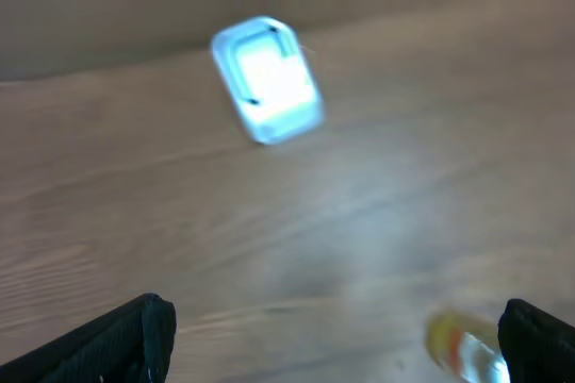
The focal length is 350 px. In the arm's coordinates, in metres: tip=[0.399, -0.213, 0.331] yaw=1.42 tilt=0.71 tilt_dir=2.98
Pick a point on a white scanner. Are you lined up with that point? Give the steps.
White scanner: pixel (266, 79)
Spot straight below the gripper: (328, 290)
Offset right in the picture: about -0.075 m
Offset up in the picture: about 0.241 m
Picture right, in the arm's axes = (cos(yaw), sin(yaw)) = (cos(1.42), sin(1.42)) = (0.150, 0.989)
Picture up, in the arm's axes = (-sin(yaw), cos(yaw)) = (-0.989, 0.150)
Move = offset right * picture right + offset up * picture up = -0.075 * (0.150, 0.989) + 0.241 * (-0.989, 0.150) = (-0.250, -0.038) m
Target = tip + move = (0.399, -0.213) + (-0.250, -0.038) = (0.149, -0.251) m
Distance to move = sqrt((-0.250)^2 + (-0.038)^2) = 0.253 m
Lined up (within 0.02 m)? 0.253 >= 0.02, so no
